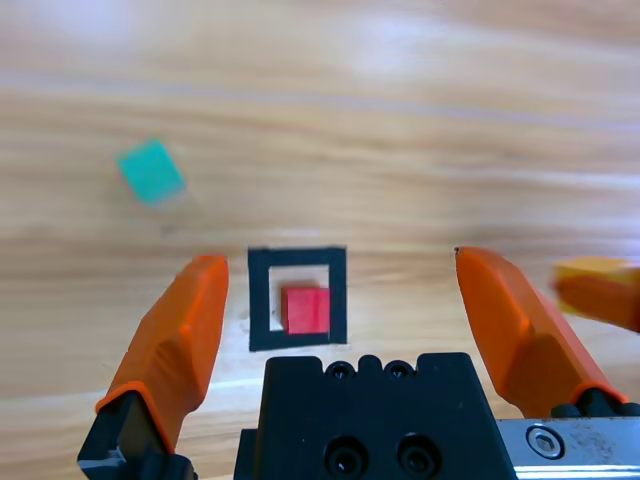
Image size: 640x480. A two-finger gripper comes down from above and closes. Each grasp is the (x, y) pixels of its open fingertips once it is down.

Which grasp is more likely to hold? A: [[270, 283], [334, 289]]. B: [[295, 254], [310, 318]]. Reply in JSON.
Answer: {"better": "A", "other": "finger_hits_object"}

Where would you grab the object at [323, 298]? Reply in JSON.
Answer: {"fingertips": [[271, 307], [332, 306]]}

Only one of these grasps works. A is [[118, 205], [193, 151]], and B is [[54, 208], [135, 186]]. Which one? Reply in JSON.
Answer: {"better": "A", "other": "finger_hits_object"}

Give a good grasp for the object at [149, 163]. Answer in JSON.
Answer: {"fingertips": [[125, 193], [186, 162]]}

